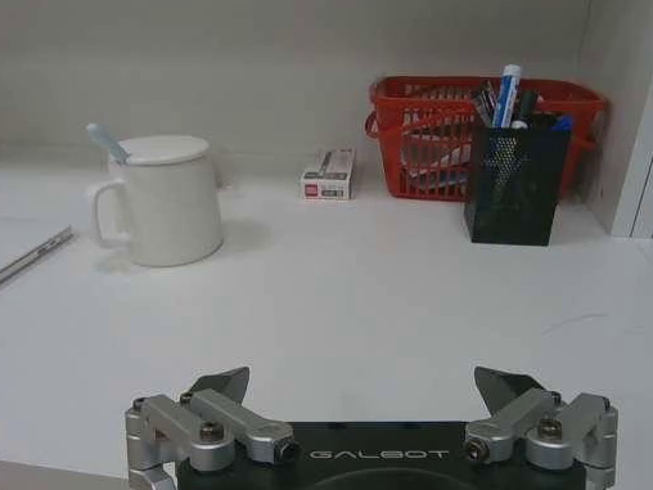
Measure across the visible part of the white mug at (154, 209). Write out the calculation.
Actual span ≈ 11.2 cm
Opposite edges: (145, 138), (162, 265)
Span in the image = √((162 - 145)² + (265 - 138)²) = 128 px
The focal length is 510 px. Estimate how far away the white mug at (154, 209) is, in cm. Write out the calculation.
Depth = focal length · actual span / span in the image = 510 · 11.2 / 128 = 44.6 cm
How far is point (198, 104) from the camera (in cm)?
74.8
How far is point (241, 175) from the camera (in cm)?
67.2
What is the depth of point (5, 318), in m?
0.371
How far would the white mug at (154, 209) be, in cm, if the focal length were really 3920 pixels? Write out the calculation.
Depth = focal length · actual span / span in the image = 3920 · 11.2 / 128 = 343.0 cm
